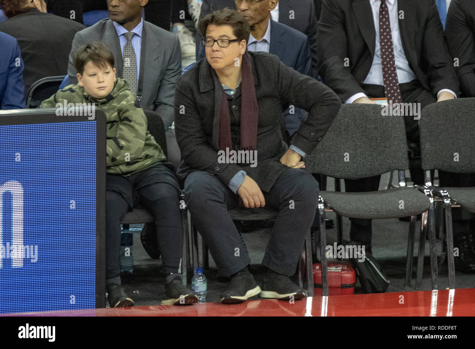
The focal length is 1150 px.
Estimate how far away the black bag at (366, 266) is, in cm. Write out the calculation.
Endpoints: (342, 241), (383, 292)
Real size ≈ 32.8 cm
Size in pixels = √((383 - 342)² + (292 - 241)²) = 65 px
Depth = focal length · real size / size in pixels = 1150 · 32.8 / 65 = 580.3 cm
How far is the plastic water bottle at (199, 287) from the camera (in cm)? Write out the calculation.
Endpoints: (199, 267), (199, 302)
Real size ≈ 17.1 cm
Size in pixels = 302 - 267 = 35 px
Depth = focal length · real size / size in pixels = 1150 · 17.1 / 35 = 561.9 cm
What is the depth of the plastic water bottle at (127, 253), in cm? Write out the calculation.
Endpoints: (126, 229), (127, 272)
Real size ≈ 25.2 cm
Size in pixels = √((127 - 126)² + (272 - 229)²) = 43 px
Depth = focal length · real size / size in pixels = 1150 · 25.2 / 43 = 674.0 cm
